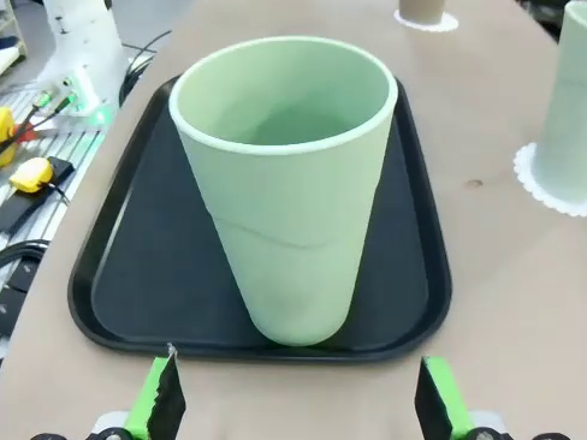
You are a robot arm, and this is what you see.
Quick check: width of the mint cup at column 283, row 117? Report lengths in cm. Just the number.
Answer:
7.2
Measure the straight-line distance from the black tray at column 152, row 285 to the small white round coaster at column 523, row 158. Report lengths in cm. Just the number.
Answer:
33.9
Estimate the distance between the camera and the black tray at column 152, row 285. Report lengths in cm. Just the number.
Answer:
29.6
